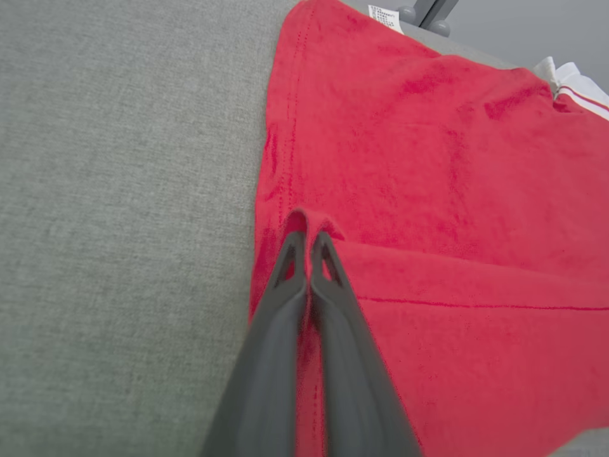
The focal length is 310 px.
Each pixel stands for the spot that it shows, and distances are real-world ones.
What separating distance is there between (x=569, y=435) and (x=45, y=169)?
0.893 feet

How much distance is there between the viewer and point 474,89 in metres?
0.214

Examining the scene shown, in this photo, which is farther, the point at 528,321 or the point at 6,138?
the point at 528,321

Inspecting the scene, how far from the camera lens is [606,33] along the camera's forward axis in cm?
48.1

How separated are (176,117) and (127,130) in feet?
0.076

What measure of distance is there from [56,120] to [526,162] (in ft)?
0.898

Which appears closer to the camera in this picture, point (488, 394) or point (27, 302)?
point (27, 302)

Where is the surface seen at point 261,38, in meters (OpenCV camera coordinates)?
(-0.028, -0.123, 0.197)

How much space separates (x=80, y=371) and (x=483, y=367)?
0.164m

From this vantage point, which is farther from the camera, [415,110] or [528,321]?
[415,110]

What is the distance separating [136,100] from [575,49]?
730 millimetres

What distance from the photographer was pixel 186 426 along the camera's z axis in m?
0.110

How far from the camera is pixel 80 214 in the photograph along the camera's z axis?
128mm

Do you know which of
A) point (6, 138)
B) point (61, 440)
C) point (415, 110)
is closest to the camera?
point (61, 440)

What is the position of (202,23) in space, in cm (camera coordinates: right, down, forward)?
(-6.4, -12.8, 19.0)

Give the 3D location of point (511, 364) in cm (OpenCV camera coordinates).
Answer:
(9.9, 6.6, 14.5)

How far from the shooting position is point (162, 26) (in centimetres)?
18.2

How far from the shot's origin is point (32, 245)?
0.120 metres

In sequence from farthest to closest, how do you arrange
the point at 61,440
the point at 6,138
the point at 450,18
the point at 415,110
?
the point at 450,18 > the point at 415,110 > the point at 6,138 > the point at 61,440

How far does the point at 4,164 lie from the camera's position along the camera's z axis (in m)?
0.129

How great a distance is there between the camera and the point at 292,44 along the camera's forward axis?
189mm

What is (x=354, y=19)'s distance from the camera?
202 mm

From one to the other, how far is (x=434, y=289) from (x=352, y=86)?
12.5cm
